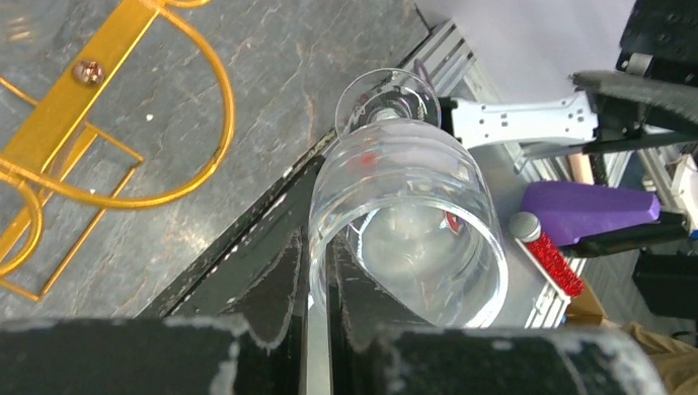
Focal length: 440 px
Question: Which is at less depth: pixel (224, 235) or pixel (32, 12)? Return JSON.
Answer: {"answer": "pixel (32, 12)"}

Question: Find the distance between pixel (673, 252) and the camera. Answer in cm. Return JSON.
Answer: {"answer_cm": 305.3}

Question: What's the depth to pixel (51, 259), in cm? Return JSON.
Answer: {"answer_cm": 40.0}

Question: Estimate the camera's range to pixel (169, 110). Answer in cm. Return JSON.
Answer: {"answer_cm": 47.5}

Question: Please compute the straight-line distance between pixel (673, 252) and pixel (224, 235). Answer in cm. Return JSON.
Answer: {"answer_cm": 345.8}

